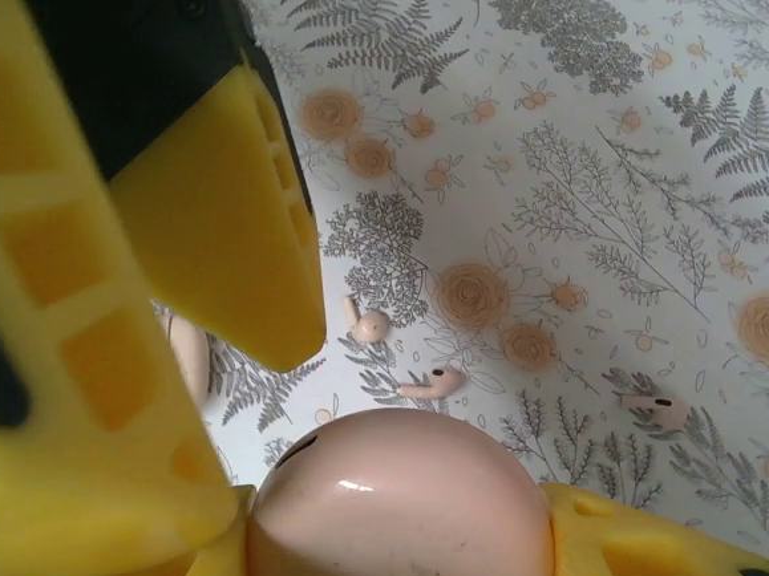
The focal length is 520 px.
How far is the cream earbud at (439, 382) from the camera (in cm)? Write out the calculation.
Physical size ≈ 2.9 cm
Endpoints: (408, 398), (460, 373)
Size in pixels = √((460 − 408)² + (398 − 373)²) = 58 px
Distance = focal length × physical size ÷ size in pixels = 520 × 2.9 ÷ 58 = 26.0 cm
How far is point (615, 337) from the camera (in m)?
0.285
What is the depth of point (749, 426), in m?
0.272
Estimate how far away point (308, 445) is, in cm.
8.0
